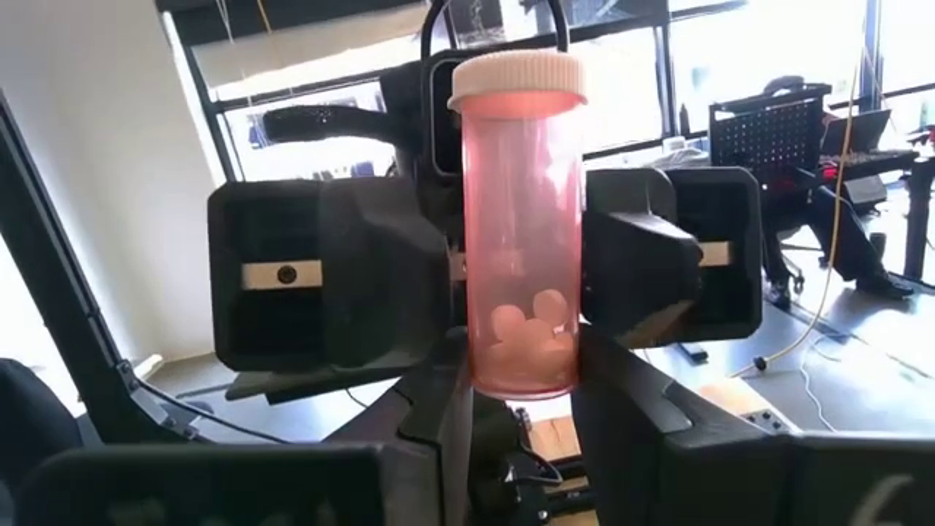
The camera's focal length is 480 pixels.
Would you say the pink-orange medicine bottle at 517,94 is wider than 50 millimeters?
No

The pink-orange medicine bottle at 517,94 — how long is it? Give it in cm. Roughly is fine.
7 centimeters

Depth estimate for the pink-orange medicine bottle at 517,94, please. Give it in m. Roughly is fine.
0.09 meters

